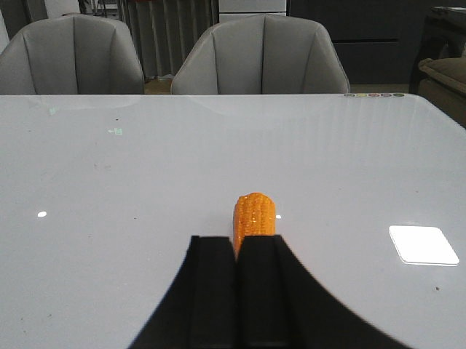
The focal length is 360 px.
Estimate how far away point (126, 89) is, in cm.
109.2
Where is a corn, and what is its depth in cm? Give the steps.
Position in the image: (255, 209)
Edge pixels: (234, 224), (274, 224)
Size in the image = 274 - 234 = 40 px
Physical size ~ 4.0 cm
Depth = focal length * physical size / size in the image = 360 * 4.0 / 40 = 36.0 cm
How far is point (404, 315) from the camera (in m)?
0.307
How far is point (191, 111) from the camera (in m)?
0.789
